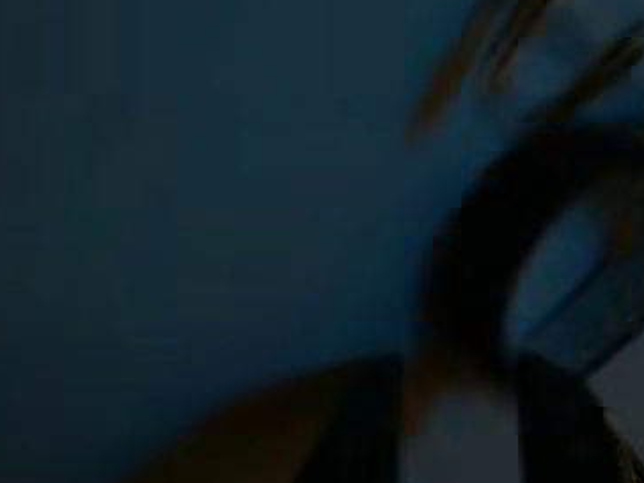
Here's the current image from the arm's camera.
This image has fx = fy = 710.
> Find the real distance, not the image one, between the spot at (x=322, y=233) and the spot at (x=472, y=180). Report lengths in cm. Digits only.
2.5
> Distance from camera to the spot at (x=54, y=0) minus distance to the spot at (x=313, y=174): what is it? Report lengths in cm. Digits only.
-2.0
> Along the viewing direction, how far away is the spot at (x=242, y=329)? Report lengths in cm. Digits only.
10.2
